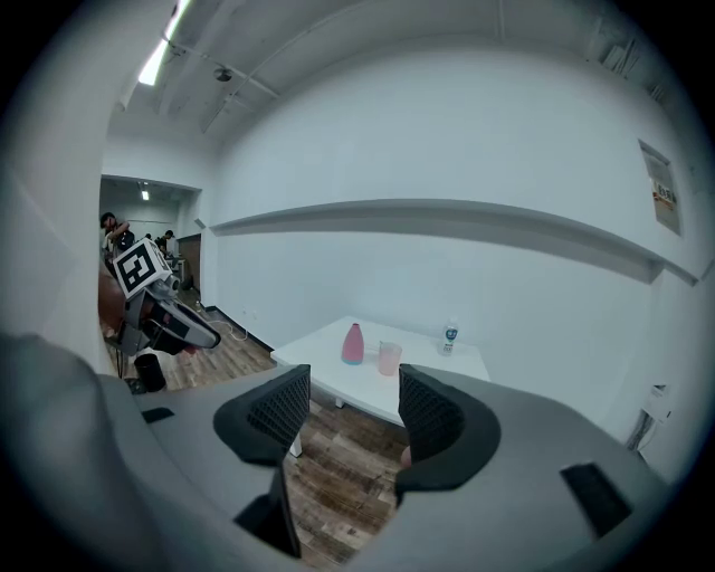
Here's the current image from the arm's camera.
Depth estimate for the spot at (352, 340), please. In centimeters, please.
Its depth is about 59.7 centimeters.
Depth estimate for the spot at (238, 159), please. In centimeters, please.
Its depth is about 178.5 centimeters.
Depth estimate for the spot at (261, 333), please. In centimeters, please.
Its depth is about 185.7 centimeters.
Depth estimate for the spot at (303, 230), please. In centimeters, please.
Its depth is about 138.1 centimeters.
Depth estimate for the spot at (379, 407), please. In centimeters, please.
Its depth is about 40.5 centimeters.
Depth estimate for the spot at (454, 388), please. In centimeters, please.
Its depth is about 6.7 centimeters.
